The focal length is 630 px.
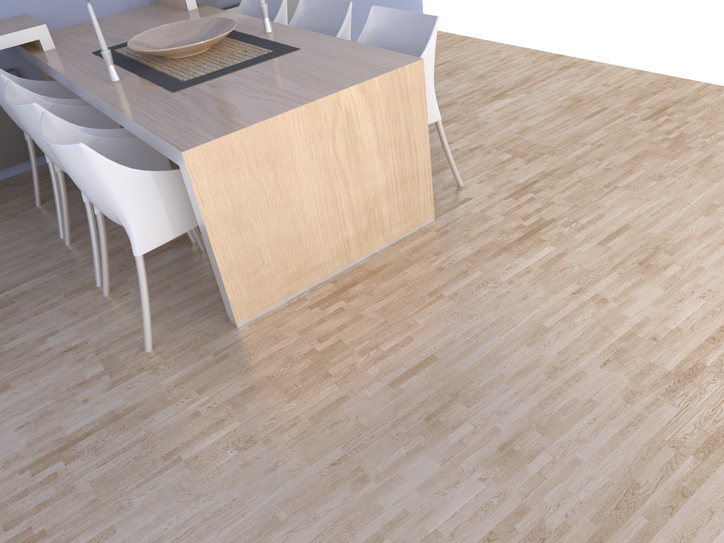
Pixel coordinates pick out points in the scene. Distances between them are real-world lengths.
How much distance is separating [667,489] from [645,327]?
0.63 meters

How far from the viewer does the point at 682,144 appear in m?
3.06

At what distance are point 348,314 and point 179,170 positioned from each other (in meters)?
0.79

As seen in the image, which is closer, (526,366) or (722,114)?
(526,366)

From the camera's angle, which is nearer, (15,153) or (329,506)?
(329,506)

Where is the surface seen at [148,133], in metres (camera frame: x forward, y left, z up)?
(2.14, 0.73, 0.47)

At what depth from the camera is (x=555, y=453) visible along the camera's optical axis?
172 cm

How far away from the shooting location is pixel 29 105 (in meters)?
2.31

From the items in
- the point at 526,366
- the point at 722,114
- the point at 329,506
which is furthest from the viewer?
the point at 722,114

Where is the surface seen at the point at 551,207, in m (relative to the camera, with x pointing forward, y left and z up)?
(2.75, -0.83, 0.28)

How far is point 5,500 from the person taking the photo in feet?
6.02

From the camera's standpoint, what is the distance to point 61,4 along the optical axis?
361 centimetres

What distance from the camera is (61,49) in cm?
324

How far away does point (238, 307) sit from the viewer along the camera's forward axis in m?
2.31

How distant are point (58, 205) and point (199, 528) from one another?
1.98 m

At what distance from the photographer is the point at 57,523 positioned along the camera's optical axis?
1744 millimetres

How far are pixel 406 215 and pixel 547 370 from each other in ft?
3.16

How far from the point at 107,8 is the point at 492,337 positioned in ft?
10.3

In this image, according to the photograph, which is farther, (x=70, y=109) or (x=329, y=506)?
(x=70, y=109)

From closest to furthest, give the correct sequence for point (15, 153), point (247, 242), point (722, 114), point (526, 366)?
point (526, 366) → point (247, 242) → point (722, 114) → point (15, 153)

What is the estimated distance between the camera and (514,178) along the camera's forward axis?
9.84ft

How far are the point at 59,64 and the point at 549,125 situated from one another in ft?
8.24

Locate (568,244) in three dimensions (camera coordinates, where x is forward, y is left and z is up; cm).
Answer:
(251, -83, 11)
